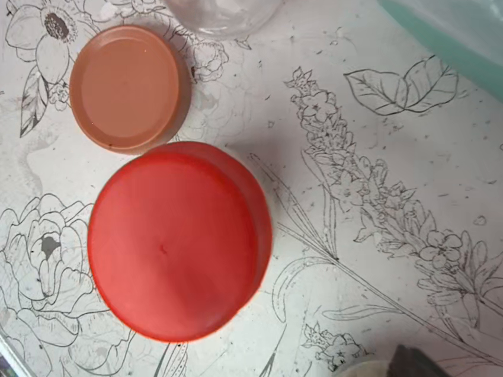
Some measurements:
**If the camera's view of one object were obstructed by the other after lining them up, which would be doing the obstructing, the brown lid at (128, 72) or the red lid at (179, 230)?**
the red lid

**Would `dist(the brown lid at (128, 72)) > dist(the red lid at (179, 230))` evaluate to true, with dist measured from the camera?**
yes

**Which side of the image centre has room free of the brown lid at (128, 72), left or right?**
right

